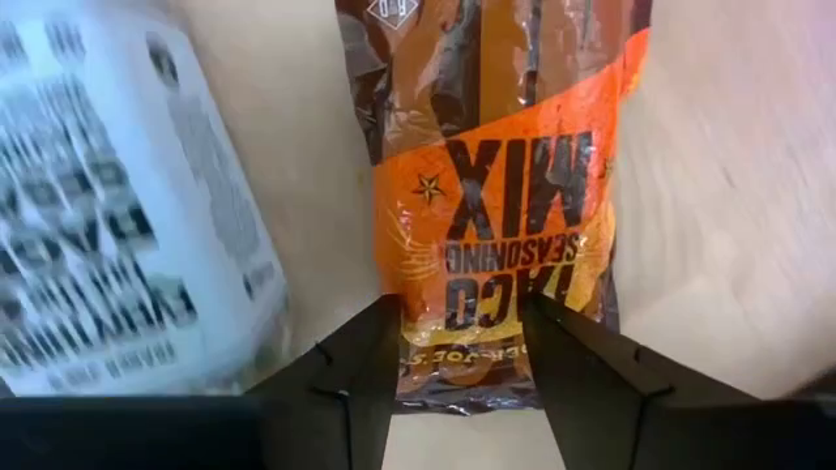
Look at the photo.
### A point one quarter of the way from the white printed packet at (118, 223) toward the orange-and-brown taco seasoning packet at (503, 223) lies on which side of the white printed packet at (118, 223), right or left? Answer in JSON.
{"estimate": "right"}

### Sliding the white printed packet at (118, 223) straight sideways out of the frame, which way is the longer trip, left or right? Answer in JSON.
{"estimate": "right"}

